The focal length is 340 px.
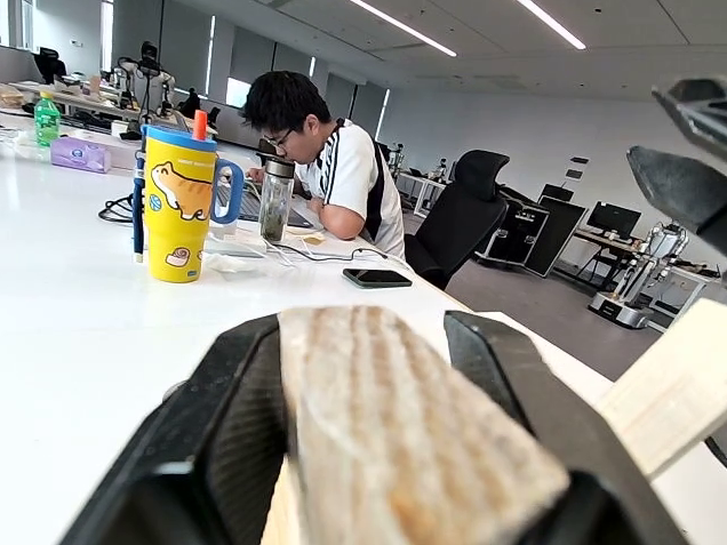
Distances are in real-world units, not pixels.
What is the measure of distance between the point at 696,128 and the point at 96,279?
23.69 inches

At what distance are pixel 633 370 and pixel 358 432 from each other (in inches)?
9.84

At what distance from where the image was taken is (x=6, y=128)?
113.3 cm

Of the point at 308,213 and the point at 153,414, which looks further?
the point at 308,213

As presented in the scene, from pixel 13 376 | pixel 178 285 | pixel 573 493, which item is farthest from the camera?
pixel 178 285

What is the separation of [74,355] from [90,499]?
15.07 inches

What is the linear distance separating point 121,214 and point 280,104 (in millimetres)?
549

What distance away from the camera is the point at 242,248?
678 millimetres

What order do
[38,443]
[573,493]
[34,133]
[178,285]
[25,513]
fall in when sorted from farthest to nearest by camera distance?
[34,133]
[178,285]
[38,443]
[25,513]
[573,493]

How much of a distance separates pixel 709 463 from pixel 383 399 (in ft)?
2.05

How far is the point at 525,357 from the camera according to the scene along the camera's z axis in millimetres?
65

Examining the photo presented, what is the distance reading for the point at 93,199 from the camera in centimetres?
77.3

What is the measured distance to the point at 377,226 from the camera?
1202 mm

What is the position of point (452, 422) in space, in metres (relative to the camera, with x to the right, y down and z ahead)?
(0.016, 0.026, 0.059)

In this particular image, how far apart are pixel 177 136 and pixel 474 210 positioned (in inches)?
43.08

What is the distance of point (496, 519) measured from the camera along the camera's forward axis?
0.05 metres

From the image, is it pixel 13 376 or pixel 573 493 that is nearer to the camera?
pixel 573 493

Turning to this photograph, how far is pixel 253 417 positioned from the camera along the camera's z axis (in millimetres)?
62

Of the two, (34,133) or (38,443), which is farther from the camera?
(34,133)

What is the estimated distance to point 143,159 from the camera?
485 millimetres

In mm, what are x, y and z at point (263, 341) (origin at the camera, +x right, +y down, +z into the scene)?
(-20, 14, 70)

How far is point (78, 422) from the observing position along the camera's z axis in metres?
0.27

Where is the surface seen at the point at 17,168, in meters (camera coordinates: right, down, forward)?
(-0.811, -0.243, 0.838)
